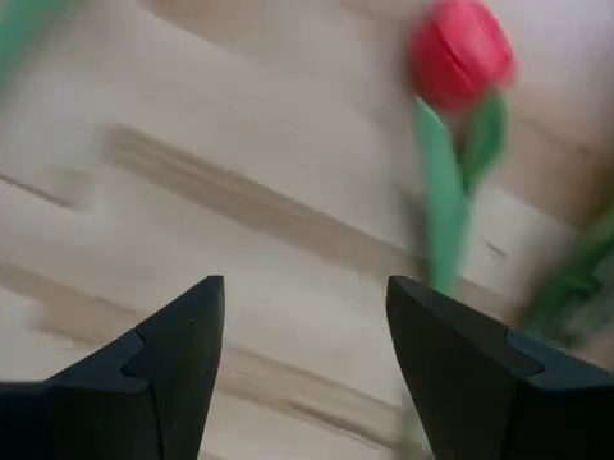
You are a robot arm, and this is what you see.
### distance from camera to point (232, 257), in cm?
About 18.8cm

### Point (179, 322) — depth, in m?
About 0.075m

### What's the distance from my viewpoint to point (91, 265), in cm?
About 18.0cm

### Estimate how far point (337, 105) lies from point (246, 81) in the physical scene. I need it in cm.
About 4.1cm

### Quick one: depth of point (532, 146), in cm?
About 19.8cm

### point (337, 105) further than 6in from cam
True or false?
True

